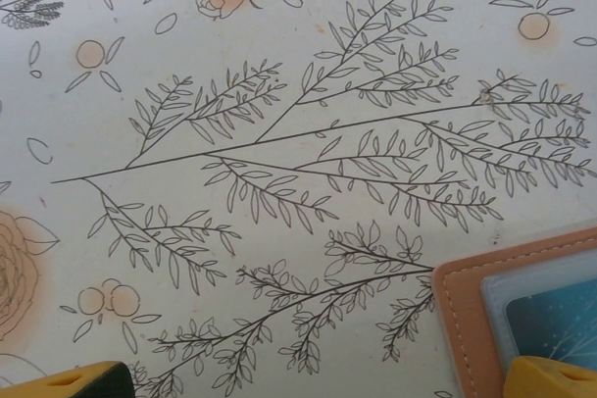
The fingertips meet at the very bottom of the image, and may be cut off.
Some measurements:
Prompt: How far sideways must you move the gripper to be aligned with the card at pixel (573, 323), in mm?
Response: Right by 65 mm.

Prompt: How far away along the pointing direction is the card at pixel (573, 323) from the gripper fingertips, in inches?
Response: 0.4 in.

